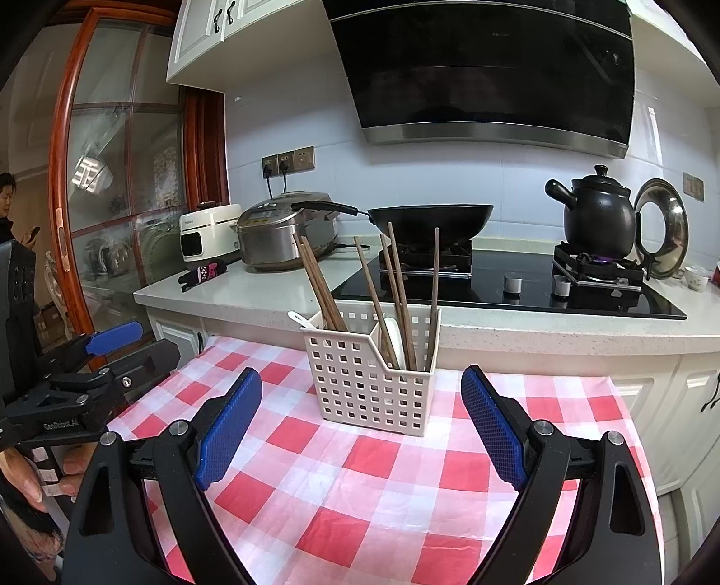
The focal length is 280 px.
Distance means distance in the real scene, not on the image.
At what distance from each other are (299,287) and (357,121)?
26.85 inches

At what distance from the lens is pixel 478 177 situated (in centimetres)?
81.8

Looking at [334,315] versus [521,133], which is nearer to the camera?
[334,315]

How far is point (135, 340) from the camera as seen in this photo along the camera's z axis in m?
0.188

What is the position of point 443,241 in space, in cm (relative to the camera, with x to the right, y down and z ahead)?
(18.1, -11.3, 58.2)

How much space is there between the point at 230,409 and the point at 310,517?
0.227m

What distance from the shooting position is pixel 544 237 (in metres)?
0.799

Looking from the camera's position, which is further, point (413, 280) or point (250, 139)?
point (250, 139)

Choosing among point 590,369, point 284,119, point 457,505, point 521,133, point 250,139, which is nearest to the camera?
point 457,505

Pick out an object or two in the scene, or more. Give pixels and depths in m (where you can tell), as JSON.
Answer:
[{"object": "person", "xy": [5, 207]}, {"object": "red-and-white checked cloth", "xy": [360, 495], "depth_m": 0.239}, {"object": "white perforated basket", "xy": [367, 386], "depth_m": 0.308}, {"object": "white spoon", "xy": [392, 335], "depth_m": 0.335}]

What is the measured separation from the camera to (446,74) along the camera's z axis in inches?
22.44

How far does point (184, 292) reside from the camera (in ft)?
2.253

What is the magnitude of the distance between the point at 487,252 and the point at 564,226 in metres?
0.277

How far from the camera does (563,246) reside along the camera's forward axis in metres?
0.598

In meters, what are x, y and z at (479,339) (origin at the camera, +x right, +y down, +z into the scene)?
(0.177, 0.070, 0.382)

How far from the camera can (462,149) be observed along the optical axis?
0.803 m

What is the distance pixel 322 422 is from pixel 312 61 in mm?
1228

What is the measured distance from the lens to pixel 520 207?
2.623 feet
